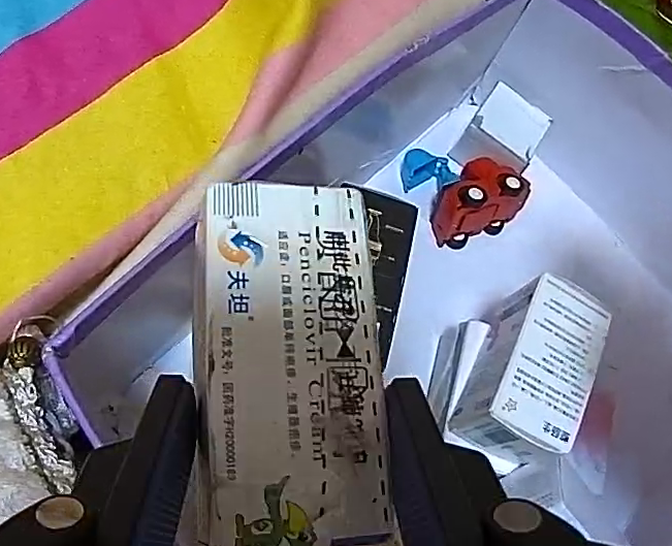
depth of the surface at column 387, row 287	275 millimetres.
distance camera to the white medicine carton at column 289, row 370	114 millimetres.
sensor-to-purple-rimmed box at column 511, row 7 distance	283 millimetres.
more distant: the surface at column 515, row 326 or the red toy car at column 482, row 197	The red toy car at column 482, row 197.
